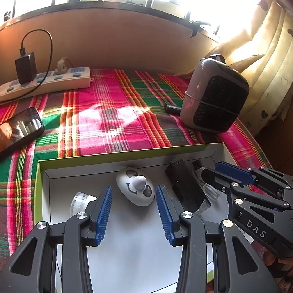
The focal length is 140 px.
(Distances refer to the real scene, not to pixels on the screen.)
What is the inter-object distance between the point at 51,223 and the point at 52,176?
0.051 metres

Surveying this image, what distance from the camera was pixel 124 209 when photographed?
0.422 feet

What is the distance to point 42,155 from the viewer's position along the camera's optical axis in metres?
0.138

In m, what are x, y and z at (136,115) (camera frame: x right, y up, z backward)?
(-0.016, 0.053, -0.232)

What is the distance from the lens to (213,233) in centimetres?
6.4

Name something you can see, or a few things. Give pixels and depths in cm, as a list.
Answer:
- white box (43, 180): 10.4 cm

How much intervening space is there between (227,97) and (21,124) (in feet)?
1.067

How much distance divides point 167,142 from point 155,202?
0.097 meters

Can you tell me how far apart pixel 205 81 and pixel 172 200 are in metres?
0.173

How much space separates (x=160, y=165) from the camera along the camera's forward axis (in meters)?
0.173

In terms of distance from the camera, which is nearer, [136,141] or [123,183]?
[123,183]

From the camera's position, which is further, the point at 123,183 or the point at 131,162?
the point at 131,162

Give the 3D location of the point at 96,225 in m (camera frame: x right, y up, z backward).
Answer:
(-0.028, -0.045, -0.067)

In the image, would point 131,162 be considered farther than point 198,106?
No

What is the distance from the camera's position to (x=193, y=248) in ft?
0.166

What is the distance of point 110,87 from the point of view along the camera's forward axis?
0.909ft

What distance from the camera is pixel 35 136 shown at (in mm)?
148

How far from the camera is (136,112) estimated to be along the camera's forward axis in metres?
0.237
